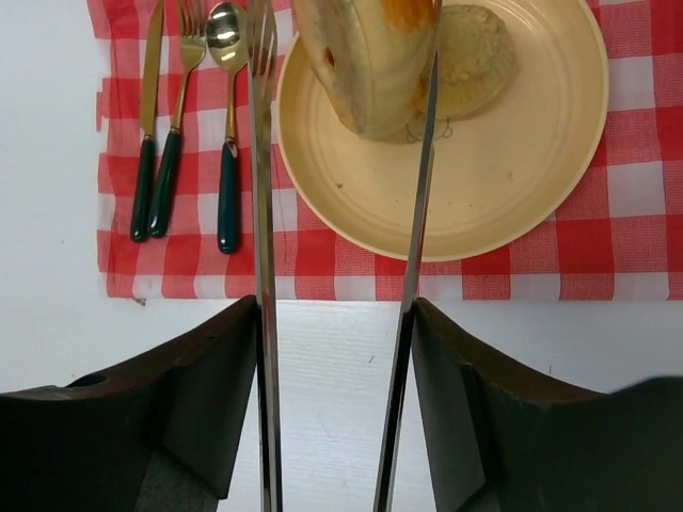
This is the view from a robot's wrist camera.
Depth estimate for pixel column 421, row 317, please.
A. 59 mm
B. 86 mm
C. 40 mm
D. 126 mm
D

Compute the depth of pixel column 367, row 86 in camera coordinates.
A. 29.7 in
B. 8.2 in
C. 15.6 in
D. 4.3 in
B

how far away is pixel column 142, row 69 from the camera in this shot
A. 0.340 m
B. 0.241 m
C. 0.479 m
A

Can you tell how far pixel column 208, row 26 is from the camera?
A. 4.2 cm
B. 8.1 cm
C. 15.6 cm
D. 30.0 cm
D

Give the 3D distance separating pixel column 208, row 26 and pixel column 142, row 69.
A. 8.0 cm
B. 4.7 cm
A

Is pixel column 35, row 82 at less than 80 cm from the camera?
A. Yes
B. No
A

